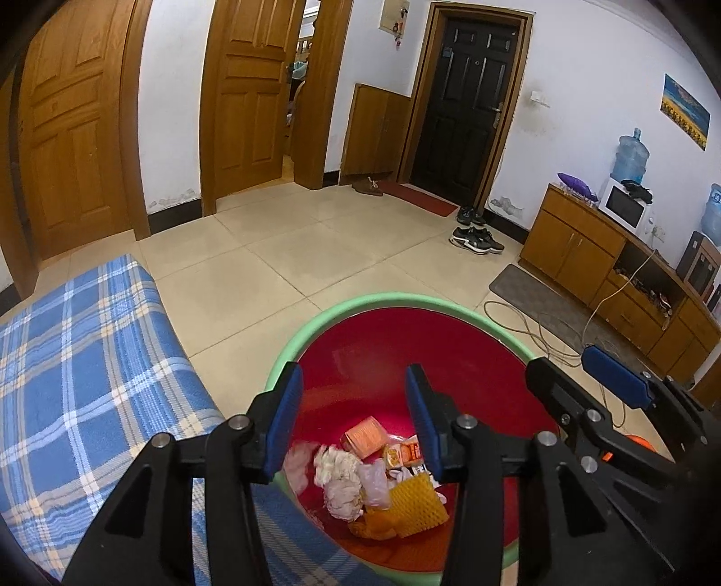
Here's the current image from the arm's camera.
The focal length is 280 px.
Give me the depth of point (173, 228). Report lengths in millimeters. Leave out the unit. 1300
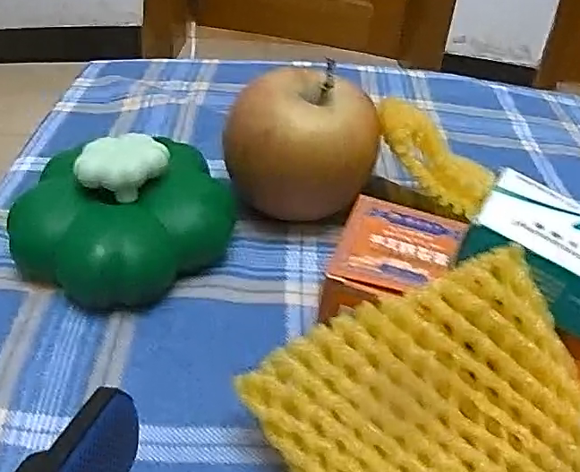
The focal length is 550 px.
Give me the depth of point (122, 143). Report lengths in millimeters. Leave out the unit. 208
